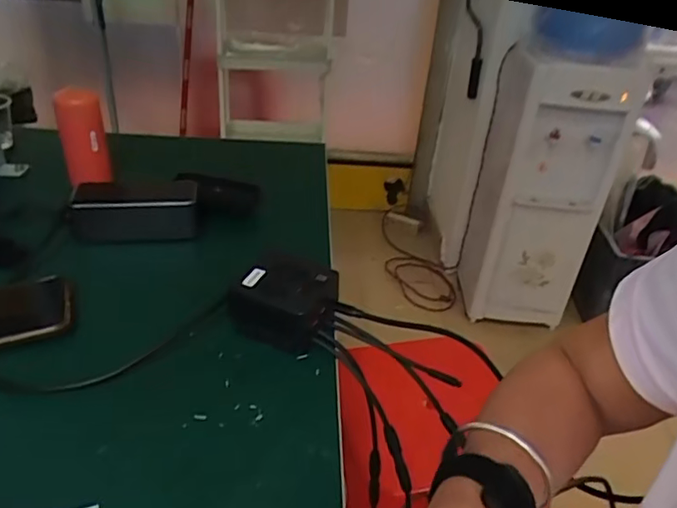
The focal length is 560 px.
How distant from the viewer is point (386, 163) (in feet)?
8.712

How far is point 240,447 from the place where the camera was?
1.333 feet

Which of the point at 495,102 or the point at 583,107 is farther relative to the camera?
the point at 495,102

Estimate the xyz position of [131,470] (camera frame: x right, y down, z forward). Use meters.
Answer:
(-0.142, 0.148, 0.382)

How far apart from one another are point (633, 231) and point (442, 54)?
1.013 m

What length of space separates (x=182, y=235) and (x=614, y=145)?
4.197 feet

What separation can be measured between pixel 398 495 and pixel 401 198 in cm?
199.0

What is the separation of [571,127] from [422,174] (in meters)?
1.061

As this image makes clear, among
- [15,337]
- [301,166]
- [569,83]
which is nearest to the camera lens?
[15,337]

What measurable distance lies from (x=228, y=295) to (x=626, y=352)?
313 mm

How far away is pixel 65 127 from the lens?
0.664 meters

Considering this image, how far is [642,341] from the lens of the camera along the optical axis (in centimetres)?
31.2

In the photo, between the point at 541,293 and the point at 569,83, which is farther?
the point at 541,293

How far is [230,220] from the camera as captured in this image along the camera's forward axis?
71.4 cm

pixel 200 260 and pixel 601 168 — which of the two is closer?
pixel 200 260

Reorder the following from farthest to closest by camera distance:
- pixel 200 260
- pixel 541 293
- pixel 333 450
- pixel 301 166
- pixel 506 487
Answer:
pixel 541 293, pixel 301 166, pixel 200 260, pixel 333 450, pixel 506 487

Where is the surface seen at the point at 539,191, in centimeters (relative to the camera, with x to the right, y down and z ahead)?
(57.7, -17.8, 160.3)

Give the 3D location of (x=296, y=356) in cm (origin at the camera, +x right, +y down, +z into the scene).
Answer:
(-3.7, 9.0, 48.5)

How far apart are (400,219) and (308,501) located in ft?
7.065

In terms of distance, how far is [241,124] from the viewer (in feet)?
8.128

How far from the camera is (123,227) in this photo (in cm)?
61.0

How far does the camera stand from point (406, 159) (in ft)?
9.118

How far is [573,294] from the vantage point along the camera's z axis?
1.859 meters
